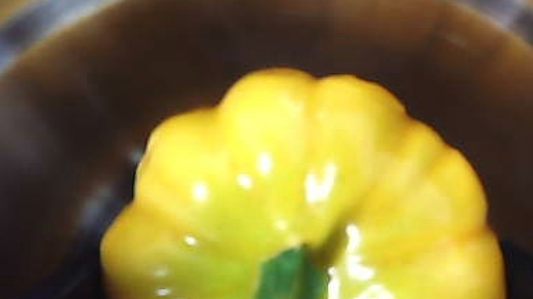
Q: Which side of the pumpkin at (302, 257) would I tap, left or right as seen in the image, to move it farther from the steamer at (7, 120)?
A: left
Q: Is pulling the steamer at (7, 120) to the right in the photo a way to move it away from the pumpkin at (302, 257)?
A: no
